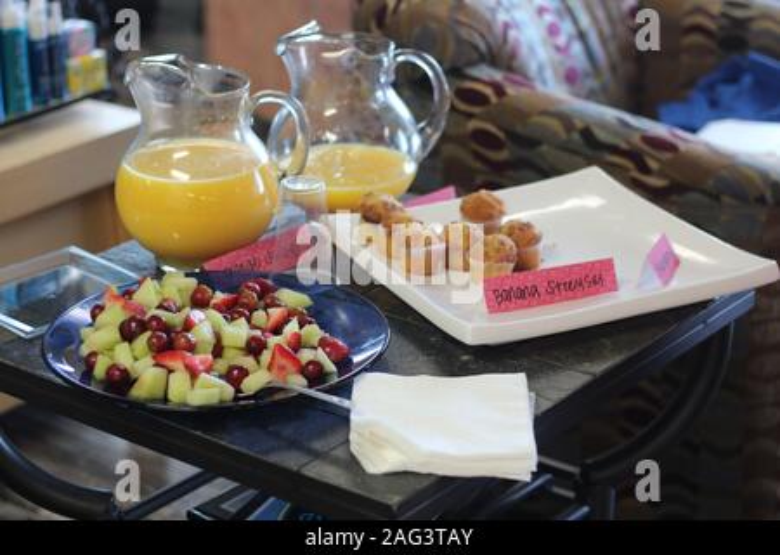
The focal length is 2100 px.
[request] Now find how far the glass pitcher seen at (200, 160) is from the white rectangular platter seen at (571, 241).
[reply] 1.1 feet
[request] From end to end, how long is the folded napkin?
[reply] 0.4 feet
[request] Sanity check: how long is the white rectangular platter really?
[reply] 1.2 feet
